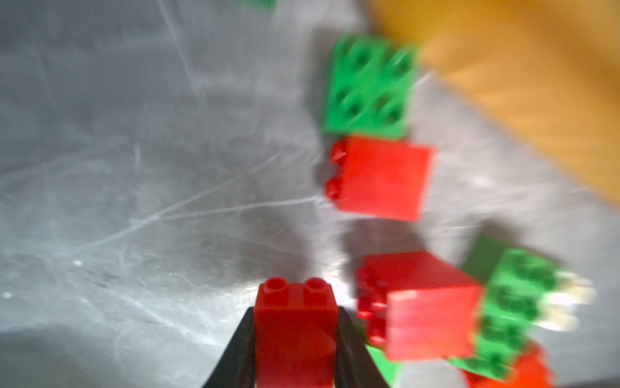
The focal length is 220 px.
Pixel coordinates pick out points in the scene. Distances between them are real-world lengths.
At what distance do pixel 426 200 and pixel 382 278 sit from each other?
0.151ft

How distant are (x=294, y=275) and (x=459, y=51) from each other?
11.1cm

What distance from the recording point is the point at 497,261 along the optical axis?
10.4 centimetres

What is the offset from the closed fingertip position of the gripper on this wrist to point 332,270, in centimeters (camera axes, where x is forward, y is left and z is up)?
(2.2, -1.8, 1.3)

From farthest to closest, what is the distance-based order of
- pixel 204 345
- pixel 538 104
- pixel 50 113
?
pixel 204 345, pixel 50 113, pixel 538 104

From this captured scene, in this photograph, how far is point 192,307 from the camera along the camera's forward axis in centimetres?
11.4

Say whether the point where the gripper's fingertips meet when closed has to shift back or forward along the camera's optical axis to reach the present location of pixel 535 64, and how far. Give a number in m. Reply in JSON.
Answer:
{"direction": "back", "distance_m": 0.034}

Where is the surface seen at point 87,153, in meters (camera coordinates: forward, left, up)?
(0.098, 0.097, 0.018)

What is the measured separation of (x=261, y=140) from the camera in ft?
0.335

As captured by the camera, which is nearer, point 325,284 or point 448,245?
point 325,284

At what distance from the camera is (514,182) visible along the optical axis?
0.373 ft

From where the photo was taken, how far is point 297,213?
0.359 feet

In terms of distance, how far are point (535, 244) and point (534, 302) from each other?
33mm

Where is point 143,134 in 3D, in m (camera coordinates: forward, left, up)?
(0.099, 0.071, 0.026)

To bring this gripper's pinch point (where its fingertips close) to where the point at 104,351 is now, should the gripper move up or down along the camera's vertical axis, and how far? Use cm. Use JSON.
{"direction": "down", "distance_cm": 2.8}

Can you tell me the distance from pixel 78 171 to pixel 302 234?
4.23 inches

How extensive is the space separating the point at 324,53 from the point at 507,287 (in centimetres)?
13.4

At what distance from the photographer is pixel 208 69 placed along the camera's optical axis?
96 mm

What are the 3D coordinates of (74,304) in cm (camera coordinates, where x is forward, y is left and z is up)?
(11.0, 11.5, -5.2)

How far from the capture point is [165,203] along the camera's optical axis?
0.104 m

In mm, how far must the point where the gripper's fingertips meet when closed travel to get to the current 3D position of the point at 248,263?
36

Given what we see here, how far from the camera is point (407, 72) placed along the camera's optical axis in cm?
8.1

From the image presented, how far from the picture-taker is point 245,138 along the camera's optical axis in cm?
10.2

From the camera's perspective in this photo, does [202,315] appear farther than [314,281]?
Yes

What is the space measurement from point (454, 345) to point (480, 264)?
0.042 m

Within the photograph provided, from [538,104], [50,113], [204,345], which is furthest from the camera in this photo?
[204,345]
